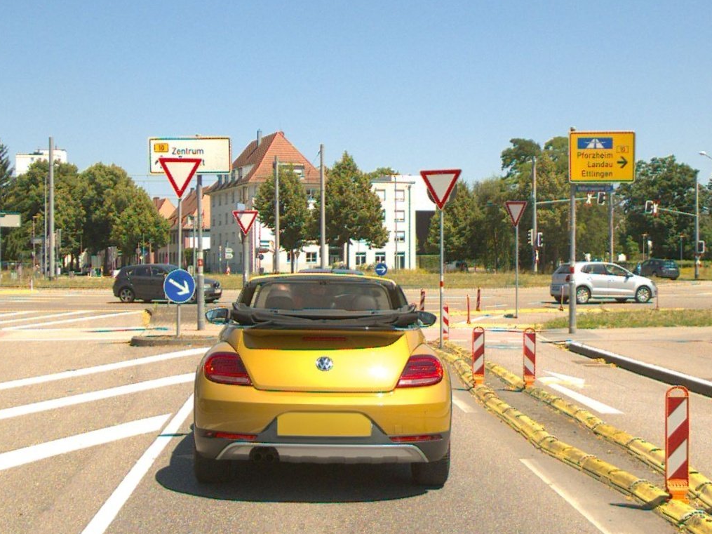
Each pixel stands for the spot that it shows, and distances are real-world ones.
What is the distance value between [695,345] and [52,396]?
1172 cm

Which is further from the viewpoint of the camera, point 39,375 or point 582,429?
point 39,375

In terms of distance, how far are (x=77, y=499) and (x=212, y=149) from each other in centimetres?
1852

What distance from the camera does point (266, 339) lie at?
7462 millimetres

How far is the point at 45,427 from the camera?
10607mm

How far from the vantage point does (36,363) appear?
18105mm

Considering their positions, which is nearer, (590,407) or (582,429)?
(582,429)

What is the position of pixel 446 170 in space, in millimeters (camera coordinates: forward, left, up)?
(21526, -1717, 1752)

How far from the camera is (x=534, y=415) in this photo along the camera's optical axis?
39.0ft

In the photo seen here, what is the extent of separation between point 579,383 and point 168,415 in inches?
244

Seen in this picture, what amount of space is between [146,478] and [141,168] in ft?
57.5

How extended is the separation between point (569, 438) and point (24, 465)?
15.5 feet

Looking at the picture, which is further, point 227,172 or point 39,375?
point 227,172

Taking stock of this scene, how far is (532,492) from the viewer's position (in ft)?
25.7

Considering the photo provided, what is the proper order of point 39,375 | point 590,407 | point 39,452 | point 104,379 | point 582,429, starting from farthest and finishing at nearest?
point 39,375, point 104,379, point 590,407, point 582,429, point 39,452

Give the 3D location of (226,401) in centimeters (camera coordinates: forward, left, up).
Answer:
(724, 83, -82)

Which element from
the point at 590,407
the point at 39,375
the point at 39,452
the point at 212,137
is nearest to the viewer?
the point at 39,452

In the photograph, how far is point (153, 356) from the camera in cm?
1826

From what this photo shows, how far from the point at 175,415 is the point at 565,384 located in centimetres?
552

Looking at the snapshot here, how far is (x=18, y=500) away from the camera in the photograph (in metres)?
7.27

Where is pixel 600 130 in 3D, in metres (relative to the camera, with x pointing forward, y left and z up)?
(25.80, -5.56, 2.96)

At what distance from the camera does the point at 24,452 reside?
933 centimetres

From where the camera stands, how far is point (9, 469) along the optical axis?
8432 millimetres
